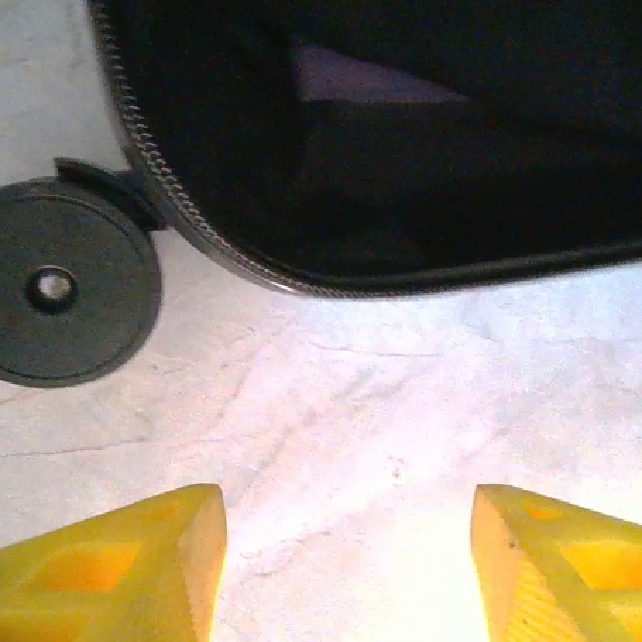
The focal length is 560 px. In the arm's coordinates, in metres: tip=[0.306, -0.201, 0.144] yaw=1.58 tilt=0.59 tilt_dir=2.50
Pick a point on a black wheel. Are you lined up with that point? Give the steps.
Black wheel: at (44, 282)
Where the gripper would land: (222, 400)
Gap right in the picture ≈ -0.056 m
Gap up in the picture ≈ 0.043 m
Picture right, in the arm's axes = (cos(yaw), sin(yaw)) = (cos(1.58), sin(1.58)) = (-0.009, 1.000)
Picture up, in the arm's axes = (-sin(yaw), cos(yaw)) = (-1.000, -0.009)
Move = gap right * picture right + gap up * picture up = -0.056 * (-0.009, 1.000) + 0.043 * (-1.000, -0.009) = (-0.042, -0.056) m
Target = tip + move = (0.306, -0.201) + (-0.042, -0.056) = (0.264, -0.257) m
Length of the move = sqrt((-0.042)^2 + (-0.056)^2) = 0.070 m
Lined up (within 0.02 m)? 0.070 >= 0.02, so no
